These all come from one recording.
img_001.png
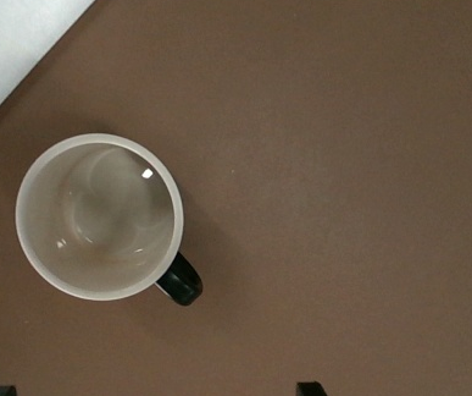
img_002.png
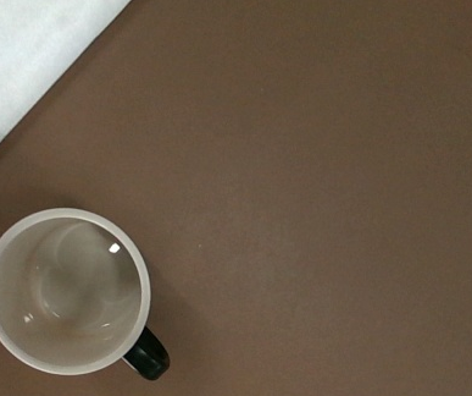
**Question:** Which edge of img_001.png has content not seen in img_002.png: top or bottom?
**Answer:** bottom

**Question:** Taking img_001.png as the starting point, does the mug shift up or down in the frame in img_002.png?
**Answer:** down

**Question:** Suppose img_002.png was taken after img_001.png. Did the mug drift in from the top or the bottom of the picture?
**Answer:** the top

